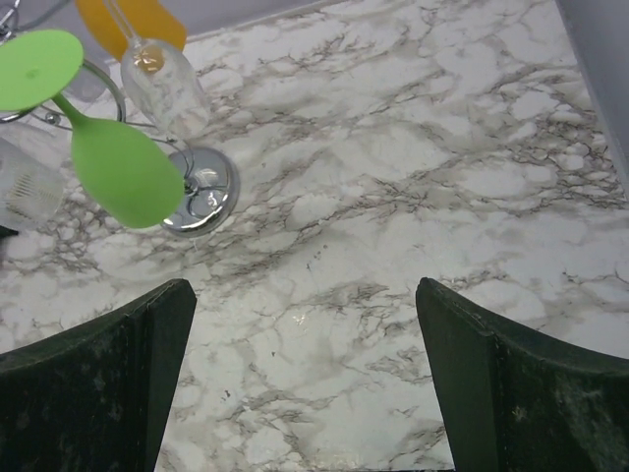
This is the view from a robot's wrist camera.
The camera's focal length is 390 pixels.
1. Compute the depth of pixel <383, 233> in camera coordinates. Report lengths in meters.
0.513
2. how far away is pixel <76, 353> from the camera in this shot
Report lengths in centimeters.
8.0
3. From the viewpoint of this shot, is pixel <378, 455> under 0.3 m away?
No
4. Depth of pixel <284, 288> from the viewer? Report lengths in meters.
0.523
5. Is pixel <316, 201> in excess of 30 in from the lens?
No
